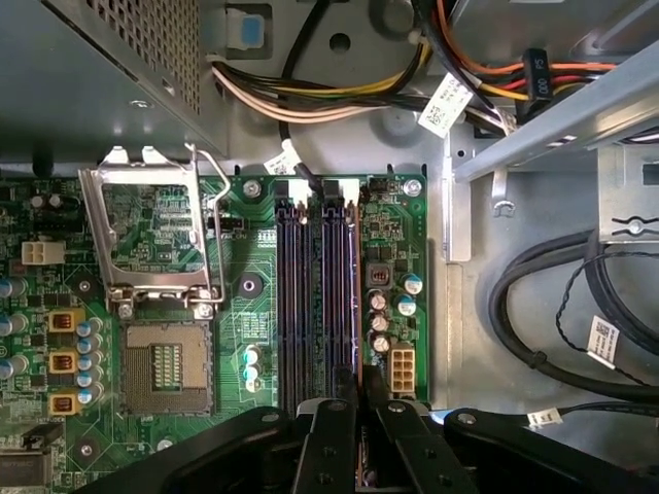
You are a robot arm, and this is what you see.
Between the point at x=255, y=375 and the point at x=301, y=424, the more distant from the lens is the point at x=255, y=375.
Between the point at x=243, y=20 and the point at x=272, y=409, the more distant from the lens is the point at x=243, y=20.
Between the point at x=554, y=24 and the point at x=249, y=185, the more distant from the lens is the point at x=249, y=185.
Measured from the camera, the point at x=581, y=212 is 19.5 cm away.
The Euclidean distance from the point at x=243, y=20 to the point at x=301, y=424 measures 17.9 cm.
